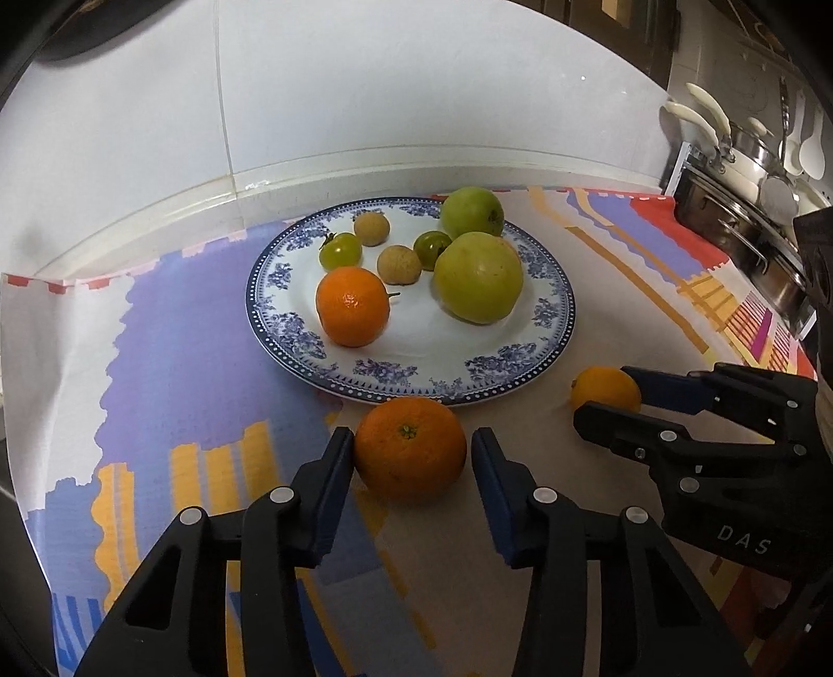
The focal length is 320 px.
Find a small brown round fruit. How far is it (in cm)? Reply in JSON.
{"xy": [397, 264], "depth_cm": 19.3}
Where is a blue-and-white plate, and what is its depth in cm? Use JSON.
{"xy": [429, 353], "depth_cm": 16.4}
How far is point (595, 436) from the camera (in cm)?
12.1
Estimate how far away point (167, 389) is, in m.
0.143
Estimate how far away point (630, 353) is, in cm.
18.1
